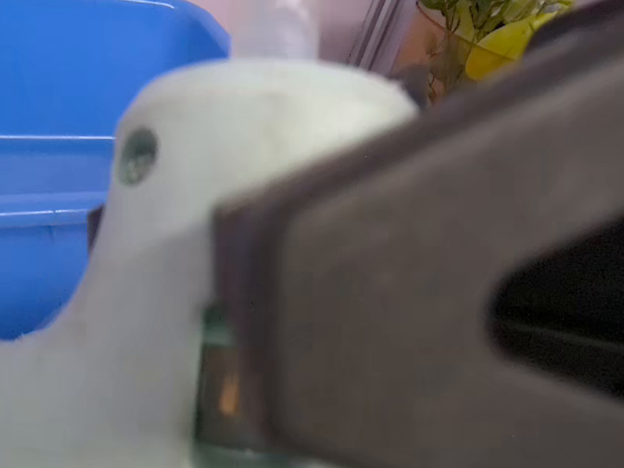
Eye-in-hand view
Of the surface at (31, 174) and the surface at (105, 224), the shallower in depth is the surface at (105, 224).
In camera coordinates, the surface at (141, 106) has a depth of 6.0 cm.
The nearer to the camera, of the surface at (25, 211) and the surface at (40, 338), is the surface at (40, 338).
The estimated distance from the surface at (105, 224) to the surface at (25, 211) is 20.7 cm.
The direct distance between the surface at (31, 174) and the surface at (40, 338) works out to 44.0 cm.
